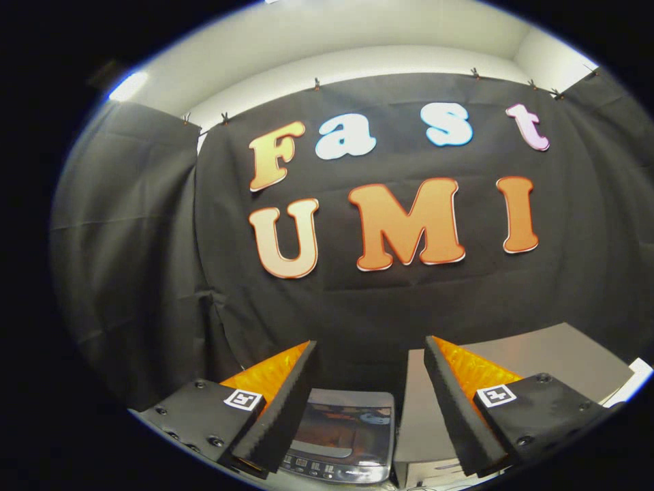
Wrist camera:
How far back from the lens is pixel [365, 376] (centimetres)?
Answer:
61.0
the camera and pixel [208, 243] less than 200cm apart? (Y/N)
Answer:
Y
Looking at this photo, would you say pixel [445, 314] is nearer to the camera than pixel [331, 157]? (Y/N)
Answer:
Y
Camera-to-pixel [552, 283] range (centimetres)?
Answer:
41.5
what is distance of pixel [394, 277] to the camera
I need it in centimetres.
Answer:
58.9
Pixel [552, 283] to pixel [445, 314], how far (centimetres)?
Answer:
41.8
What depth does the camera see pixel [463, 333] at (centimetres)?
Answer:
51.4
